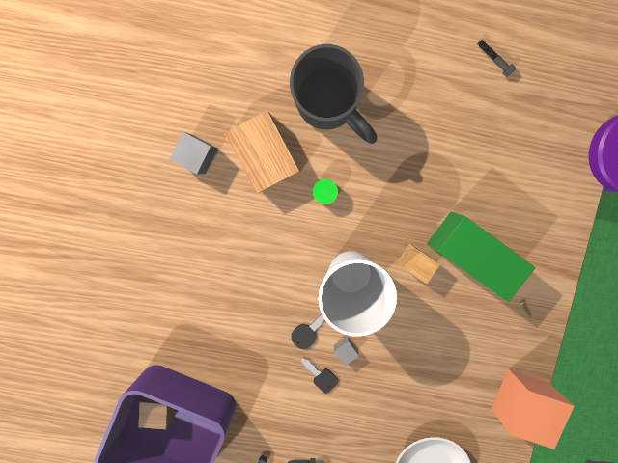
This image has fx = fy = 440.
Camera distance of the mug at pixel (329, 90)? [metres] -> The camera is 0.483 m from the mug at pixel (329, 90).
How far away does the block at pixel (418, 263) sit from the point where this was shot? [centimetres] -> 48.0 cm from the camera.
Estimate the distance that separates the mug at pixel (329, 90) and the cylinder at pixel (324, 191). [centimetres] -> Close to 11.1 cm.
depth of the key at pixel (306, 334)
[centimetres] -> I'd estimate 52.2 cm.
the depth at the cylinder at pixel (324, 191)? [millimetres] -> Roughly 480 mm.
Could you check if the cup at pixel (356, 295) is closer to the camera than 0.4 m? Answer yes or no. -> no
